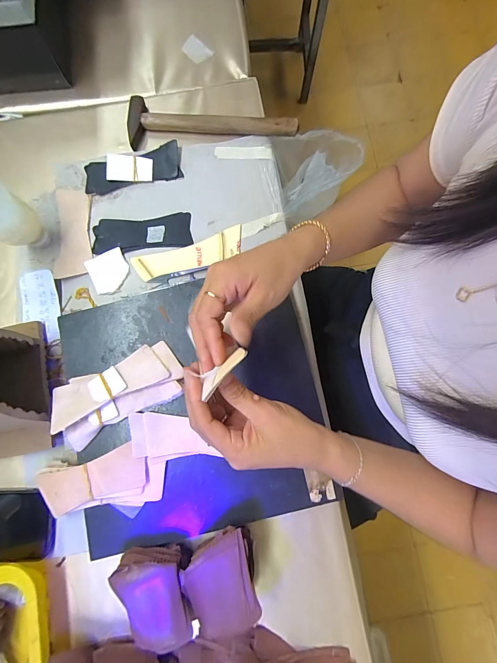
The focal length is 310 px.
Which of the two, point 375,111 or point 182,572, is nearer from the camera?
point 182,572

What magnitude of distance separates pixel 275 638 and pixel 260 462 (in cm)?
28.6

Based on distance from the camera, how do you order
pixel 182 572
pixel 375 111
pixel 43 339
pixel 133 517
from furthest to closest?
1. pixel 375 111
2. pixel 43 339
3. pixel 133 517
4. pixel 182 572

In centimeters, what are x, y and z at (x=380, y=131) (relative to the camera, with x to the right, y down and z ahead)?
(55.1, -83.5, 130.9)

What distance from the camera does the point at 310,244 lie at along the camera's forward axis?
0.278m

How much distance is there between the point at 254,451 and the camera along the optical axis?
0.248m

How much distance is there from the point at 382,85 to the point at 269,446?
1.680 m

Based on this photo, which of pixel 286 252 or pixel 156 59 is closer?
pixel 286 252

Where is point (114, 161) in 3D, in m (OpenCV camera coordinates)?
(-0.197, -0.249, 0.460)

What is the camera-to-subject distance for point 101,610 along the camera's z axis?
383 millimetres

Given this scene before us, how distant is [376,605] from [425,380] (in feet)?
3.641

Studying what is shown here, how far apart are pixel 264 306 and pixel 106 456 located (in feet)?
0.891

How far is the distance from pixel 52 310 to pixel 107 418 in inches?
6.88

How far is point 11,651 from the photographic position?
0.366 m

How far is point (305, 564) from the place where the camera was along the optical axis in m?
0.392

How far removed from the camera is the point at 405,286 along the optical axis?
26.0cm

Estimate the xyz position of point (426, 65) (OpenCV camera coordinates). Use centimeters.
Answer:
(77.6, -115.8, 136.5)

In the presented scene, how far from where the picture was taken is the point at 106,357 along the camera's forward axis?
0.401 m

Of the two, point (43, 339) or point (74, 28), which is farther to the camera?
point (74, 28)

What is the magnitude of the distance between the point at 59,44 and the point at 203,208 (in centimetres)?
31.8

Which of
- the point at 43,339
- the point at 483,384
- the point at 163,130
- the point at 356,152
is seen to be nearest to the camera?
the point at 483,384

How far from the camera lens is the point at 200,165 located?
46.7 centimetres

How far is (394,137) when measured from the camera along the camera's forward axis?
1.297 m
